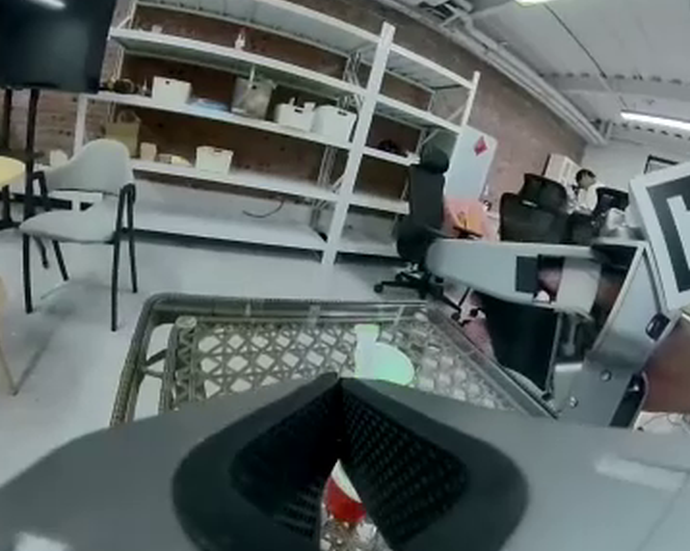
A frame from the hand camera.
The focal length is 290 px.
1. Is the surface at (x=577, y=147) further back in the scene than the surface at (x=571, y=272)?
yes
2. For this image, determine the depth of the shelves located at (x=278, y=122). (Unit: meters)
1.8 metres
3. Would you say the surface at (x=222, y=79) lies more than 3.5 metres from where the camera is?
no
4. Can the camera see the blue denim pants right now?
no
